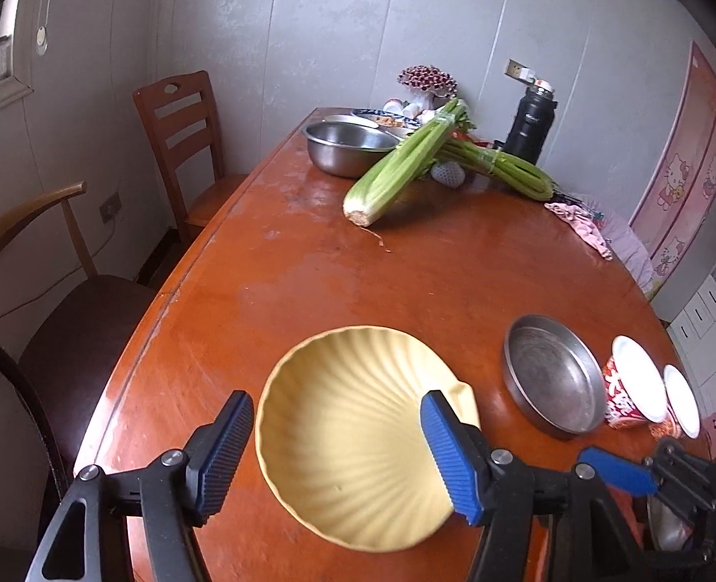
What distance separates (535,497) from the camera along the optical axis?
0.194ft

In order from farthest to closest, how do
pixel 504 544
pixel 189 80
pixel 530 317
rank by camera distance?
pixel 189 80
pixel 530 317
pixel 504 544

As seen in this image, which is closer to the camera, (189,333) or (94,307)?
(189,333)

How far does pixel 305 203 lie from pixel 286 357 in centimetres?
26.4

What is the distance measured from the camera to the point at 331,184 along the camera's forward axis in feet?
1.509

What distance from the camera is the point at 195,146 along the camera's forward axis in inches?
35.22

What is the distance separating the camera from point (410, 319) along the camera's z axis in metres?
0.281

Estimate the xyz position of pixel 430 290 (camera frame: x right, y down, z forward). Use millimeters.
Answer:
(76, -1, 317)

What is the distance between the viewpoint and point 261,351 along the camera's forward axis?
22.8 centimetres

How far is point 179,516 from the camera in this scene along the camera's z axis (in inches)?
1.85

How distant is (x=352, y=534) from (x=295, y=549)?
0.124 ft

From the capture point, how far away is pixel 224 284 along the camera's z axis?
271 mm

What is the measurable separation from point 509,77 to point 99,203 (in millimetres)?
1531

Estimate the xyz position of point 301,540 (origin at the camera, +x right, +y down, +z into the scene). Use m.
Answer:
(-0.031, 0.145, 0.135)

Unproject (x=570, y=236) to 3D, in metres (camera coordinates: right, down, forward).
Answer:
(0.461, -0.126, 0.547)

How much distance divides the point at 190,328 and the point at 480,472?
23.7cm

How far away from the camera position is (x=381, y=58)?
0.863 m

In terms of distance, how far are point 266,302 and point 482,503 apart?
0.240m

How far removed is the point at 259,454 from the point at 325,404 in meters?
0.063

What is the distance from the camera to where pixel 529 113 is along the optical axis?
23.27 inches

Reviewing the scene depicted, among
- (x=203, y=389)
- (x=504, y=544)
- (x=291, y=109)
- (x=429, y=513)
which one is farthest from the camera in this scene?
(x=291, y=109)

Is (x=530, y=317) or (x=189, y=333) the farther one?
(x=530, y=317)

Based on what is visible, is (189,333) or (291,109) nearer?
(189,333)
